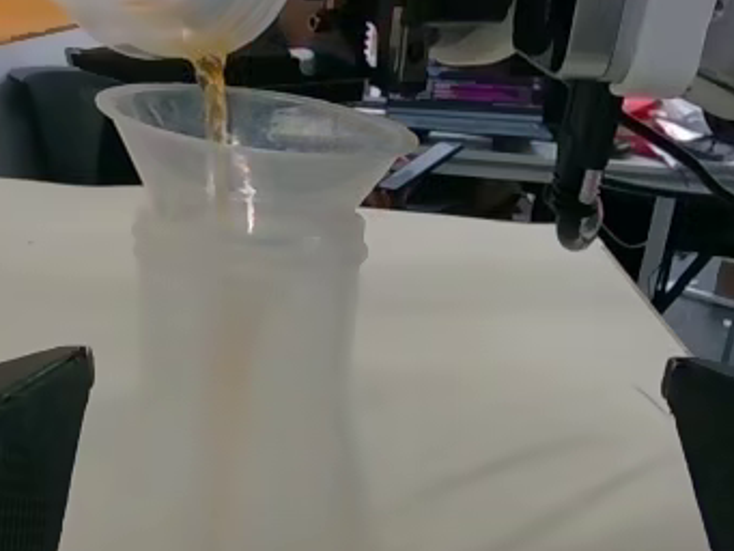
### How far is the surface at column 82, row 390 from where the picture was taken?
9.6cm

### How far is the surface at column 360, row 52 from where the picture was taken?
21.3cm

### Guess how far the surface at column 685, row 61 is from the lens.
18.5cm

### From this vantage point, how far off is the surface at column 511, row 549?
27.4cm

